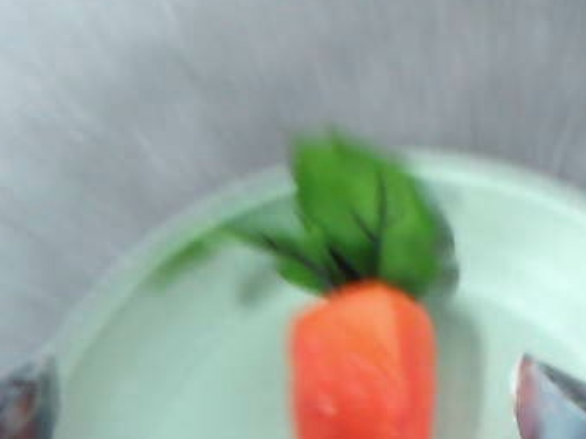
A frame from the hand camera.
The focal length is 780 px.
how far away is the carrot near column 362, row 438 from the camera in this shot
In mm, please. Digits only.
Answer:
182
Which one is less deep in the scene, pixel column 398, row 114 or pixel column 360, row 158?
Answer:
pixel column 360, row 158
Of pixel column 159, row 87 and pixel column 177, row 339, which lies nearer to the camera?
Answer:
pixel column 177, row 339
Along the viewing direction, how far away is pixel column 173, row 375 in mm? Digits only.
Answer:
239
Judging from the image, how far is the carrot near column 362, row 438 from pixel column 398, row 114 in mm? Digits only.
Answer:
116
